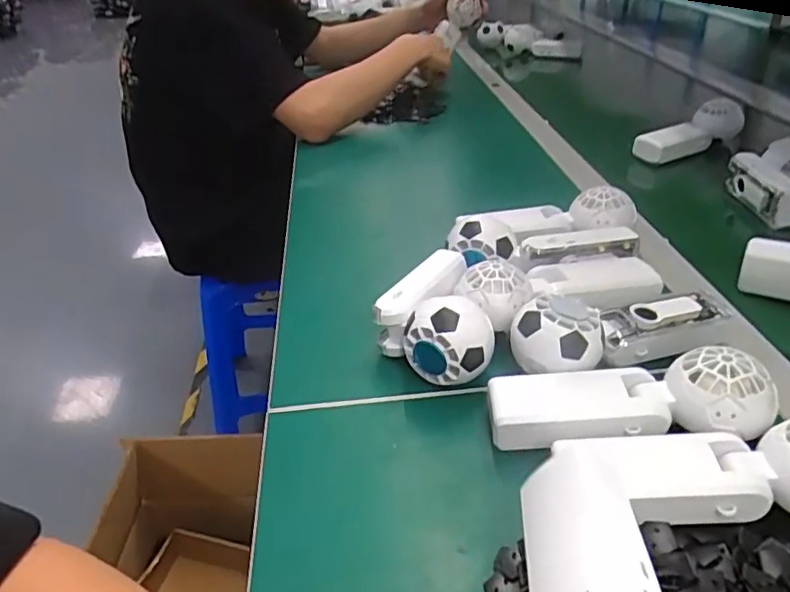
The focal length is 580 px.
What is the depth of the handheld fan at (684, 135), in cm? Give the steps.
Endpoints: (638, 158), (742, 107)
True span ≈ 15.9 cm
Apparent span = sqrt((742 - 638)^2 + (158 - 107)^2) = 116 px
Depth = focal length * true span / apparent span = 580 * 15.9 / 116 = 79.5 cm
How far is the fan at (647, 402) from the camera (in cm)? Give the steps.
Endpoints: (489, 405), (778, 393)
True span ≈ 18.2 cm
Apparent span = sqrt((778 - 489)^2 + (405 - 393)^2) = 289 px
Depth = focal length * true span / apparent span = 580 * 18.2 / 289 = 36.5 cm
